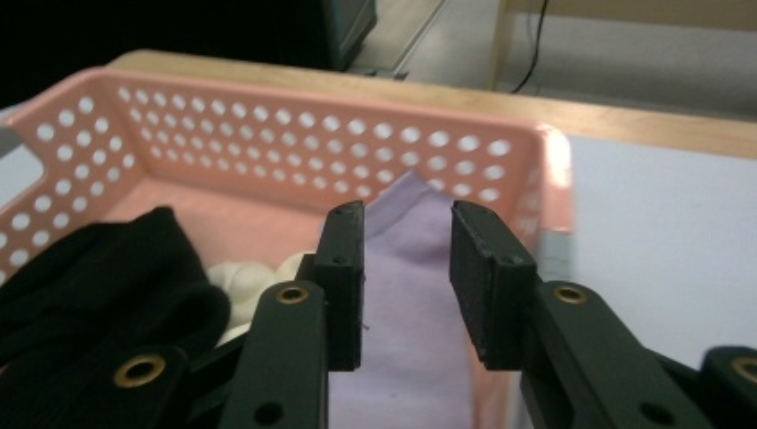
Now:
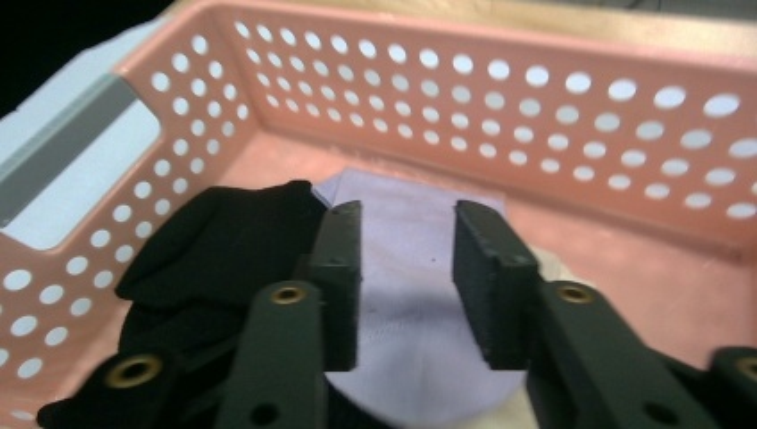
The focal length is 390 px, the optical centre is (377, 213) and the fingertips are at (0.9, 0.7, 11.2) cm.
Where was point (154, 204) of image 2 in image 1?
[32, 235]
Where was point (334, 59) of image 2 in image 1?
[223, 120]
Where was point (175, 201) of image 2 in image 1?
[54, 233]
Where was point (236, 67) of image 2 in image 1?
[122, 123]
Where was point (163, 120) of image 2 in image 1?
[46, 163]
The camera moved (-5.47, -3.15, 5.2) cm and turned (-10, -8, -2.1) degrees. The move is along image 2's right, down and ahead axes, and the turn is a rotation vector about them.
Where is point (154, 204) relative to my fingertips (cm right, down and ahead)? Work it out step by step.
Match in image 1: (32, 235)
Lens distortion: small
Without the rotation = (32, 235) rotated by (10, 8, 2.1) degrees = (117, 157)
Shift in y = 157 − 204 = -47 px
Pixels from centre = 157 − 213 = -56 px
Depth = (focal length × move down − pixels from centre × move ahead) ÷ shift = (390 × (-3.15) − (-56) × 5.2) ÷ (-47) = (-1228.5 − (-291.2)) ÷ (-47) = -937.3 ÷ (-47) = 19.9 cm
Right of the camera ≈ -11.5 cm
Down from the camera ≈ -0.5 cm
Offset = (right, down, depth) − fingertips = (-11.5, -0.5, 19.9) − (0.9, 0.7, 11.2) = (-12.4, -1.2, 8.7) cm
Between the fingers? no
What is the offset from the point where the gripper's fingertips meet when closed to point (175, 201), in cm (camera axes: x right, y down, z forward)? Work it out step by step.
Match in image 1: (54, 233)
Lens distortion: small
Without the rotation = (54, 233) rotated by (10, 8, 2.1) degrees = (135, 156)
Shift in y = 156 − 201 = -45 px
Pixels from centre = 156 − 213 = -57 px
Depth = (focal length × move down − pixels from centre × move ahead) ÷ shift = (390 × (-3.15) − (-57) × 5.2) ÷ (-45) = (-1228.5 − (-296.4)) ÷ (-45) = -932.1 ÷ (-45) = 20.7 cm
Right of the camera = (x − centre x) × depth ÷ focal length = (175 − 377) × 20.7 ÷ 390 = -10.7 cm
Down from the camera = (y − centre y) × depth ÷ focal length = (201 − 213) × 20.7 ÷ 390 = -0.6 cm
Offset = (right, down, depth) − fingertips = (-10.7, -0.6, 20.7) − (0.9, 0.7, 11.2) = (-11.6, -1.3, 9.5) cm
Between the fingers? no
